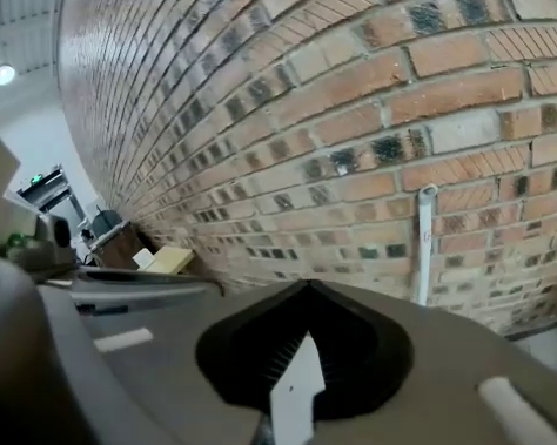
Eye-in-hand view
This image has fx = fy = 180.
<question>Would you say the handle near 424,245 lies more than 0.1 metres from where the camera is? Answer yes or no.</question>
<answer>yes</answer>
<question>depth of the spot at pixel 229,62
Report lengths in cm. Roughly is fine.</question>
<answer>27 centimetres</answer>
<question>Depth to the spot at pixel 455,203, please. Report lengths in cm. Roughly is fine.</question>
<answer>22 centimetres</answer>
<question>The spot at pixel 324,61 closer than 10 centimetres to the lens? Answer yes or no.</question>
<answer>no</answer>
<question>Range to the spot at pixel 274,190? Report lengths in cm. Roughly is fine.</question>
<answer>42 centimetres</answer>
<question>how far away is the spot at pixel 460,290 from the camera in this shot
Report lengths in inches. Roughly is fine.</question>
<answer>13 inches</answer>
